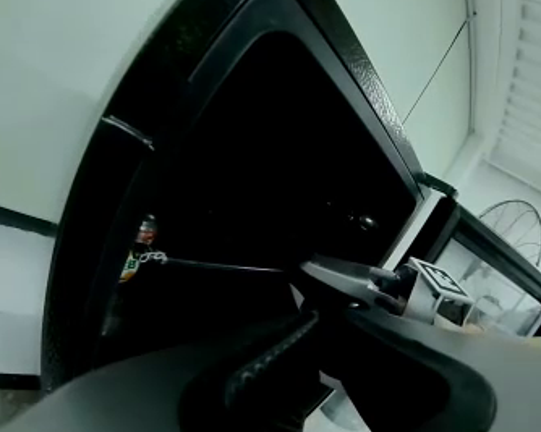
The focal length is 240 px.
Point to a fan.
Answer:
[512,225]

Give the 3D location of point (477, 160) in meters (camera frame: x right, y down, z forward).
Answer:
(2.255, -0.584, 2.051)

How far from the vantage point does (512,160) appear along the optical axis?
207.6cm

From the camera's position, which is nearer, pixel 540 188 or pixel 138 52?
pixel 138 52

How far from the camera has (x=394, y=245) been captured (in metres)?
0.32

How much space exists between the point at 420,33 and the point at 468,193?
251.0cm

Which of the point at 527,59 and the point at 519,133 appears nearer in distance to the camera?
the point at 527,59

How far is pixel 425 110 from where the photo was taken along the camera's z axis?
1.21 meters

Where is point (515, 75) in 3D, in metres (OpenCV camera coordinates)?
(2.024, -1.188, 1.210)

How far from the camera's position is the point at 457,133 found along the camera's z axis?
178.3 cm

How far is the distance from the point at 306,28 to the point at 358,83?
0.05 m

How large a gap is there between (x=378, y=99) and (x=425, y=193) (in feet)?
0.69

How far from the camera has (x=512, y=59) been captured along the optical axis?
1060 mm

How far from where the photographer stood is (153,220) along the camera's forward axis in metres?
0.34

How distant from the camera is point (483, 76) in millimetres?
1324

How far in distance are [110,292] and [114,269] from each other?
0.055 feet

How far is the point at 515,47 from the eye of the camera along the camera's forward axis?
97.1cm

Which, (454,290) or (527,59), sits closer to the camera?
(454,290)
